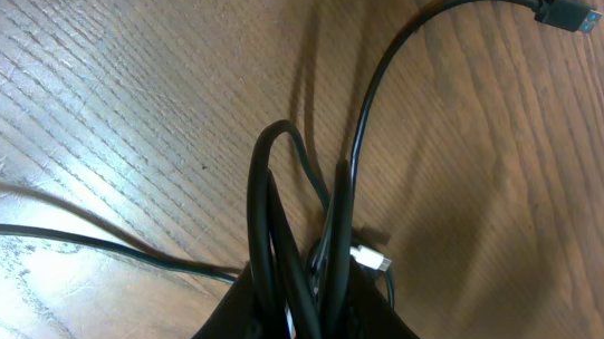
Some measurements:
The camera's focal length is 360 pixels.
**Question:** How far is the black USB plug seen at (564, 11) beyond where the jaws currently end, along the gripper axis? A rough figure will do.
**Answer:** 6in

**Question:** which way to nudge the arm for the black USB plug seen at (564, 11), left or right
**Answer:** right

